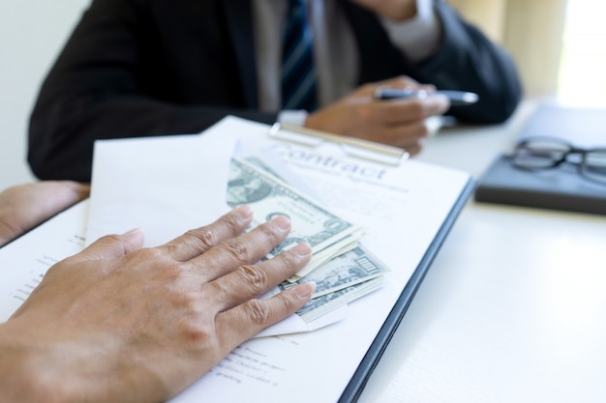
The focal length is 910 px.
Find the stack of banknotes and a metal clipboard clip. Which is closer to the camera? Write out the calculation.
Stack of banknotes: at (309, 227), depth ≈ 69.3 cm
Metal clipboard clip: at (342, 142), depth ≈ 80.3 cm
Depths: 69.3 < 80.3
Answer: stack of banknotes
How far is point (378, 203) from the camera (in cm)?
72.8
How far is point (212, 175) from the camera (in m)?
0.74
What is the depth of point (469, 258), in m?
0.74
